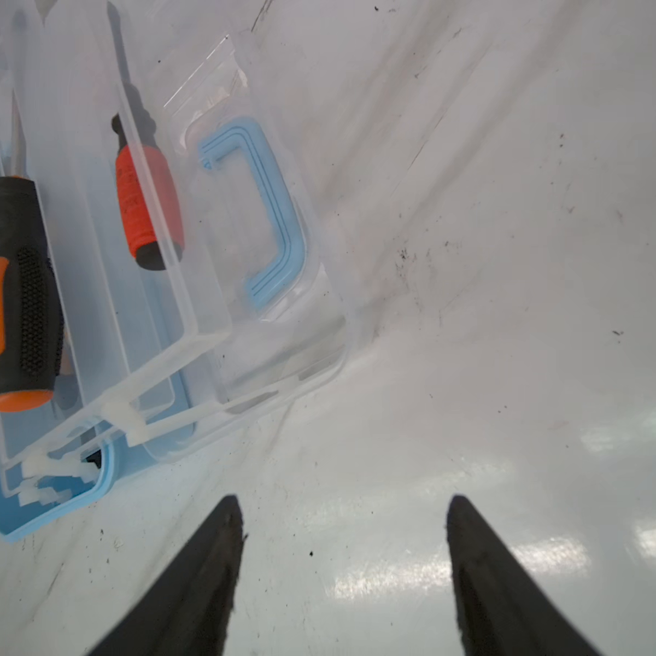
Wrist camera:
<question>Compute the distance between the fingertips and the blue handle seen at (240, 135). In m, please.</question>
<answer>0.258</answer>
